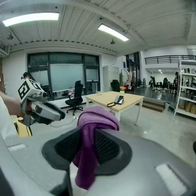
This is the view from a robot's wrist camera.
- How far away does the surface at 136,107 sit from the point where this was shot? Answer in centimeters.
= 251.8
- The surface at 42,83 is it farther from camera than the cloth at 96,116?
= Yes
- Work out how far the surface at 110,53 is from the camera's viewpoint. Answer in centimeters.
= 333.4
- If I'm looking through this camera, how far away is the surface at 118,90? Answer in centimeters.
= 323.6
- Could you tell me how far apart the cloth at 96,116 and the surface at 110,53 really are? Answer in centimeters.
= 420.3
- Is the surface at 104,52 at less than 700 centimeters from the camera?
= Yes
